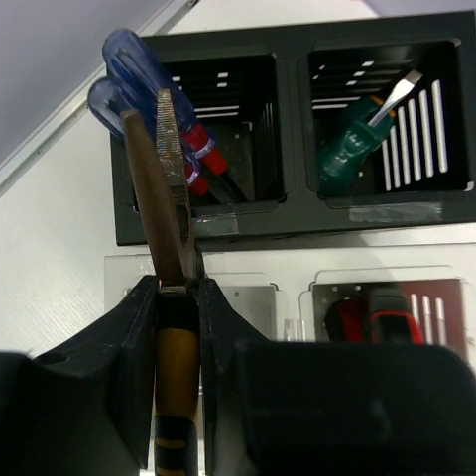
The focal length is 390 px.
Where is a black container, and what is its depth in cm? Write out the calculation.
Location: (269, 88)
Opposite edges: (311, 24), (328, 231)
Size in the image = sqrt((328 - 311)**2 + (231 - 24)**2) = 208 px
Actual size ~ 10.5 cm
Depth = focal length * actual size / size in the image = 390 * 10.5 / 208 = 19.7 cm
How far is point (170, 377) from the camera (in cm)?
11.6
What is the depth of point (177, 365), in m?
0.117
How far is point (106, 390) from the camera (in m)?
0.057
